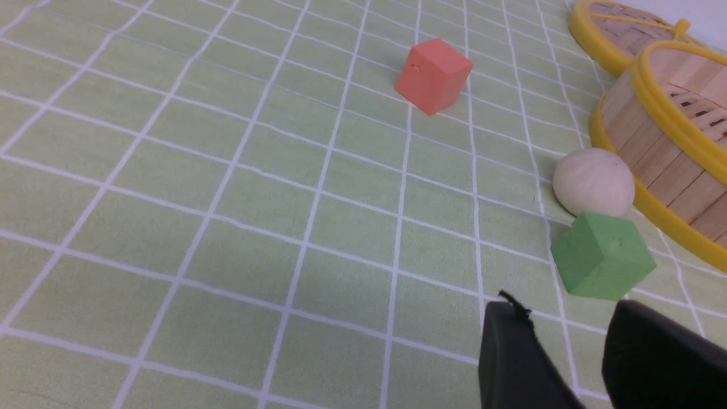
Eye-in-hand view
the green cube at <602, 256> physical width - 5.3 cm
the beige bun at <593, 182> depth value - 32.0 cm
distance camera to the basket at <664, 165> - 35.3 cm
